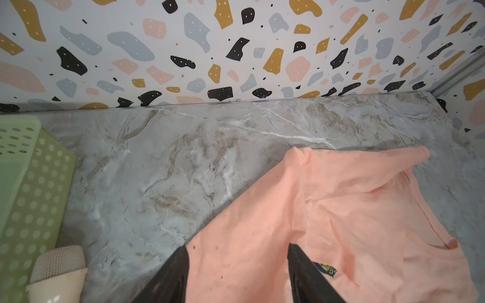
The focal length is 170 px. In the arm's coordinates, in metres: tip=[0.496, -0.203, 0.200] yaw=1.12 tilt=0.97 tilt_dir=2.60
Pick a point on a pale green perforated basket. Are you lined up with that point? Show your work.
Pale green perforated basket: pixel (38, 163)
Where the gripper would land, going straight down: (221, 257)
Gap right in the picture ≈ -0.232 m
Gap up in the picture ≈ 0.098 m
Picture right, in the arm's axes = (cos(yaw), sin(yaw)) = (cos(1.12), sin(1.12)) = (0.436, 0.900)
Picture up, in the arm's axes = (-sin(yaw), cos(yaw)) = (-0.900, 0.436)
Move = gap right * picture right + gap up * picture up = -0.232 * (0.436, 0.900) + 0.098 * (-0.900, 0.436) = (-0.189, -0.166) m
New position = tip + move = (0.496, -0.203) + (-0.189, -0.166) = (0.307, -0.369) m
Distance to move = sqrt((-0.189)^2 + (-0.166)^2) = 0.252 m
Lined up (within 0.02 m)? 0.252 >= 0.02, so no
